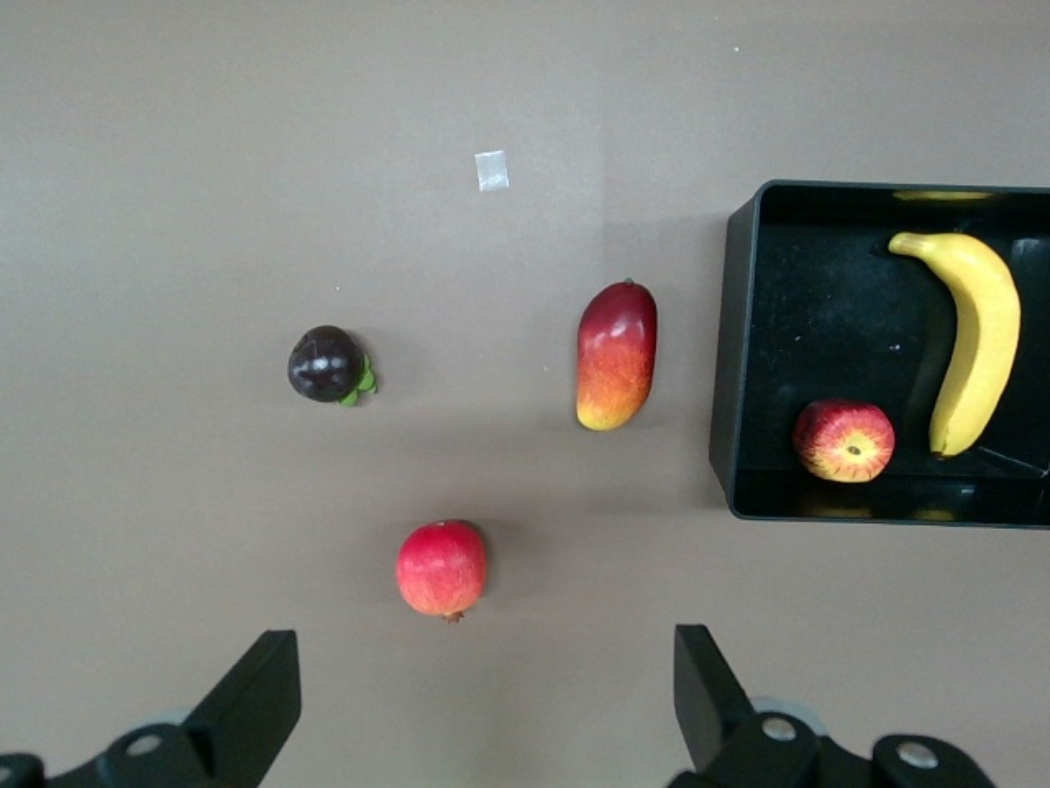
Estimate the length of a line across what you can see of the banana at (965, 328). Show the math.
Real span ≈ 16.0 cm
Edges: (946, 233), (985, 426)
Span in pixels = √((985 − 946)² + (426 − 233)²) = 197 px
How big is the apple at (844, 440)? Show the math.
Real span ≈ 6.5 cm
Edges: (844, 399), (844, 481)
Span in pixels = 481 − 399 = 82 px
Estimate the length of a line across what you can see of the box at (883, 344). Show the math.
Real span ≈ 24.0 cm
Edges: (878, 521), (888, 184)
Span in pixels = √((888 − 878)² + (521 − 184)²) = 337 px
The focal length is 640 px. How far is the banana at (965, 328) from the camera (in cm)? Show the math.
Distance = focal length × real span / span in pixels = 640 × 16.0 / 197 = 52.0 cm
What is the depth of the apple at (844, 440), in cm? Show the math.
Distance = focal length × real span / span in pixels = 640 × 6.5 / 82 = 50.7 cm
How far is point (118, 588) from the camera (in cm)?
59.9
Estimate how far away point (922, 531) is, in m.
0.569
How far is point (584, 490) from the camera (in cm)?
56.9
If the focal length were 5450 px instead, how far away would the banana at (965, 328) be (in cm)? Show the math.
Distance = focal length × real span / span in pixels = 5450 × 16.0 / 197 = 442.6 cm
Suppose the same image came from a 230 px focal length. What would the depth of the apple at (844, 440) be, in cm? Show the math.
Distance = focal length × real span / span in pixels = 230 × 6.5 / 82 = 18.2 cm
